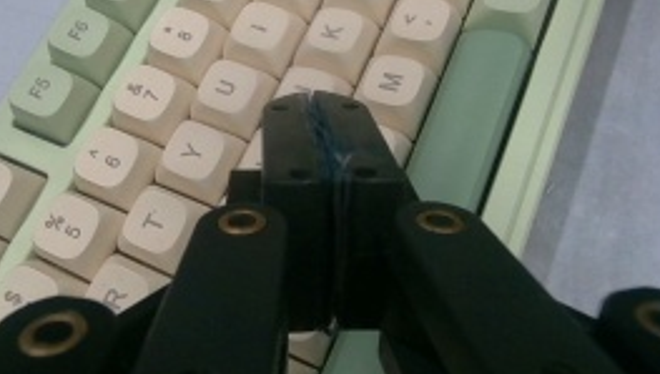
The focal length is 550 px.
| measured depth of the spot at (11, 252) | 12.7 cm. |
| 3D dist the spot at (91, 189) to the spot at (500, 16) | 10.7 cm. |
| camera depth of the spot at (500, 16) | 13.5 cm. |
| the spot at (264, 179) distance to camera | 8.4 cm. |
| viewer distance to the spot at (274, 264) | 7.0 cm. |
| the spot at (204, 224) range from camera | 7.7 cm. |
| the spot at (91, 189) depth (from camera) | 12.7 cm. |
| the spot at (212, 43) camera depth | 14.0 cm. |
